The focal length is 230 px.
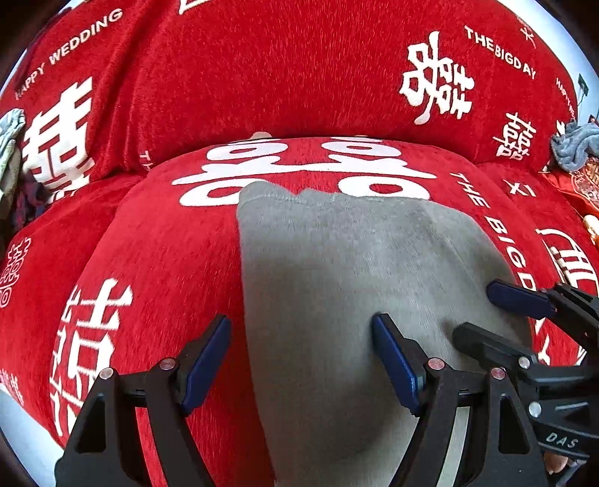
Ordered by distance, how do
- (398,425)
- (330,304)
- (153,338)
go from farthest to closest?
(153,338)
(330,304)
(398,425)

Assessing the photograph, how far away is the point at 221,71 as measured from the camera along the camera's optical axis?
0.26 m

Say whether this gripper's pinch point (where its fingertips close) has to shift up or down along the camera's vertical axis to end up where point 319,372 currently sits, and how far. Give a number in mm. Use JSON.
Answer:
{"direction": "down", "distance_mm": 22}

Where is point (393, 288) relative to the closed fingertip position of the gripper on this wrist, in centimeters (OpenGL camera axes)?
(5.5, 1.5, -0.1)

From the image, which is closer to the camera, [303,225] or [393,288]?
[393,288]

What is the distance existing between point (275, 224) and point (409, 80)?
0.37 m

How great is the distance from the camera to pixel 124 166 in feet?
1.17

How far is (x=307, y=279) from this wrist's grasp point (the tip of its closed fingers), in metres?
0.02

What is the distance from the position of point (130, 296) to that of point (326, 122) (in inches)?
15.10

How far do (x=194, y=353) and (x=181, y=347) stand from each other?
87 millimetres

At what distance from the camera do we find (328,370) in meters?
0.10

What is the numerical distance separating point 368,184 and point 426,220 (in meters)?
0.12

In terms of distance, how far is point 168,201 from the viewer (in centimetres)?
26.2

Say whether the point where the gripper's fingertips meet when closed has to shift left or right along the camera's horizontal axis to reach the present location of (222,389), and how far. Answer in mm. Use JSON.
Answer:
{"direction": "left", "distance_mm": 53}

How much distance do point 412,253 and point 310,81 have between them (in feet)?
1.02

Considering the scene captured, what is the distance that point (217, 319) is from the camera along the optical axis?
0.11 m

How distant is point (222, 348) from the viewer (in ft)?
0.32

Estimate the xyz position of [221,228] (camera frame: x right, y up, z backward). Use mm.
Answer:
(-80, 27, -220)

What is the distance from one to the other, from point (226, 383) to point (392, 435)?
0.11 metres

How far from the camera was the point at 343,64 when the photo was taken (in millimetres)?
270

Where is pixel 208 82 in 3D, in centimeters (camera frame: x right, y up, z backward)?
(-14.9, 27.7, -27.1)

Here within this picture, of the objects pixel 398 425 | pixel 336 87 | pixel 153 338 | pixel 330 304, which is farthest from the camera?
pixel 336 87

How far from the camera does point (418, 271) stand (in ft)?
0.46

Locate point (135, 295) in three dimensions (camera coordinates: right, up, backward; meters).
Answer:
(-0.153, -0.036, -0.171)

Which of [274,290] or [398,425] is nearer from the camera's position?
[398,425]

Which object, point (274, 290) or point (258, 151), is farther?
point (258, 151)

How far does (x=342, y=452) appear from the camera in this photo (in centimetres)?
7.6
